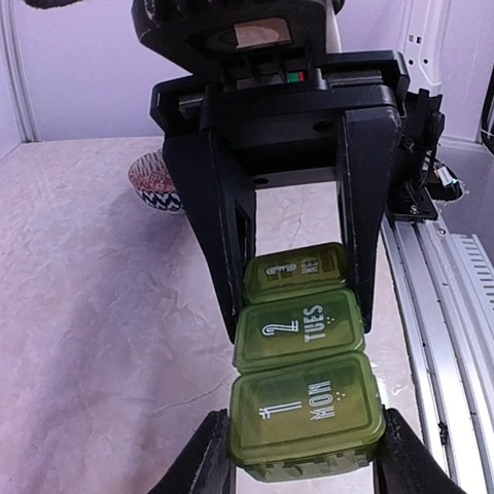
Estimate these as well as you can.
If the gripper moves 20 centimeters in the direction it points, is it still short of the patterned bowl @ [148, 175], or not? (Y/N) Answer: Y
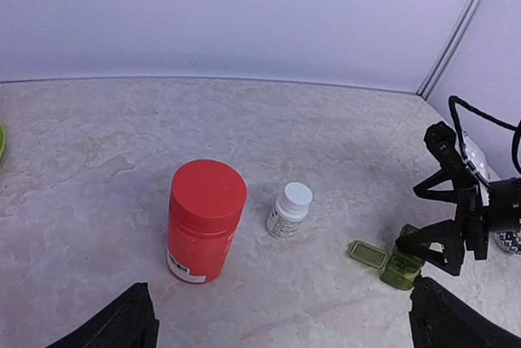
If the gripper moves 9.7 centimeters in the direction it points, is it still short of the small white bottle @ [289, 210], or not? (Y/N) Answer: Y
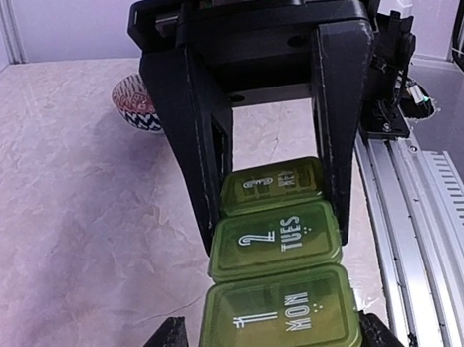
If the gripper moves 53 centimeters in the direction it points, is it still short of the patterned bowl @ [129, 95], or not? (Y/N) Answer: N
